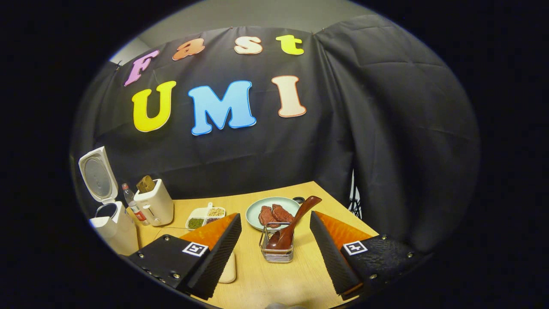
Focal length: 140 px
> How long would a straight line from the chopstick holder at (276, 247) to the spot at pixel (282, 91) be, in centimetres?
80.1 centimeters.
> The chopstick holder at (276, 247) — depth, in centimetres?
25.1 centimeters.
> Distance from camera: which is greater, the spot at pixel (324, 201) or the spot at pixel (320, 132)?
The spot at pixel (320, 132).
> depth of the spot at pixel (279, 184)
Measure in centimetres.
78.7 centimeters.
